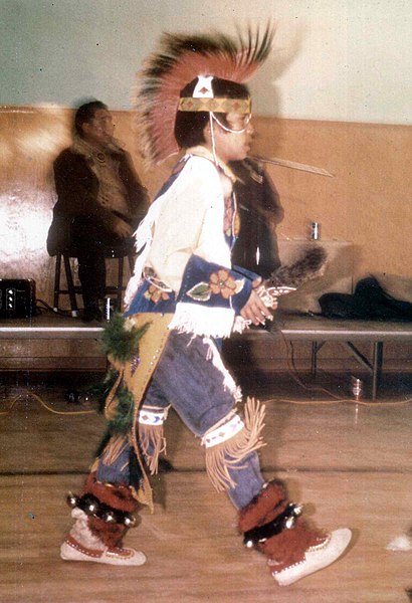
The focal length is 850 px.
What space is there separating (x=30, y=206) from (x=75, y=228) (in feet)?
2.14

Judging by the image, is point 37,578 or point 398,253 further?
point 398,253

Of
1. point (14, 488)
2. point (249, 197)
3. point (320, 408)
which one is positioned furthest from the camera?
point (249, 197)

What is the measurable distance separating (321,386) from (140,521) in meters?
2.96

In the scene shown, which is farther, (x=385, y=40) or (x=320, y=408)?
(x=385, y=40)

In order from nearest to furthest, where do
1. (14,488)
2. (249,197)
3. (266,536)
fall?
(266,536), (14,488), (249,197)

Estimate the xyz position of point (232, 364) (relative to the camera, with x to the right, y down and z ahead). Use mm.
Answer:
(188, 444, 5984)

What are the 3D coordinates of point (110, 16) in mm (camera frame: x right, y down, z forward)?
(-657, -1950, 5793)

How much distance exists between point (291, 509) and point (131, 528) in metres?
0.74

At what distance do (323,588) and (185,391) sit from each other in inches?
25.9

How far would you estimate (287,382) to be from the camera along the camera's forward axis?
5.77 m

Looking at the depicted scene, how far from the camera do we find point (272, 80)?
602 centimetres

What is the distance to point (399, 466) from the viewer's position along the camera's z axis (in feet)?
12.0

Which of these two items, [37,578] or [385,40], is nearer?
[37,578]

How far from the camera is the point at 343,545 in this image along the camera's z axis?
2.46 metres

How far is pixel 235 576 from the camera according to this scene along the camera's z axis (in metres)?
2.42

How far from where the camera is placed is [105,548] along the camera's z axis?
247 cm

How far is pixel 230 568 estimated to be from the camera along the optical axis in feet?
8.14

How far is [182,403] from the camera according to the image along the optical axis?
7.73ft

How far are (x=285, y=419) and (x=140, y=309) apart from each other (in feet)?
7.91

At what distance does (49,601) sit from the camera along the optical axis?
221 cm

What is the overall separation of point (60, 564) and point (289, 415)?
2469 mm

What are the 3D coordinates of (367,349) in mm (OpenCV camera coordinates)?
(1200, 355, 6297)
